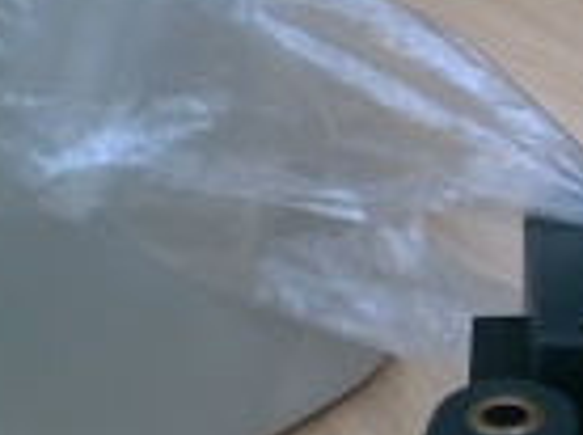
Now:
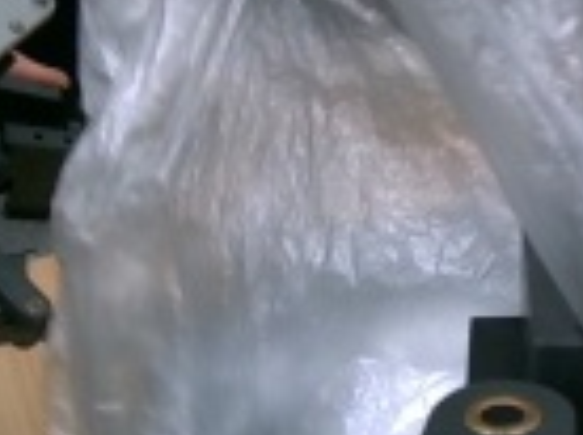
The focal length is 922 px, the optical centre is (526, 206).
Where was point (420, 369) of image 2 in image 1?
out of view
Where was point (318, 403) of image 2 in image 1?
out of view
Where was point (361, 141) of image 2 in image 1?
out of view
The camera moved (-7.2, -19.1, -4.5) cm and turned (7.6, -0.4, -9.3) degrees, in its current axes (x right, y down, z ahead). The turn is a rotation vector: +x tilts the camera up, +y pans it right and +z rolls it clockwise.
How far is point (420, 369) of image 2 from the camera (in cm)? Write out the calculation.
Same point in image 1: out of view, so can't triangulate
Depth ≈ 15.7 cm
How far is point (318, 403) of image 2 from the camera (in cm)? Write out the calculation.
Same point in image 1: out of view, so can't triangulate
Depth ≈ 15.9 cm
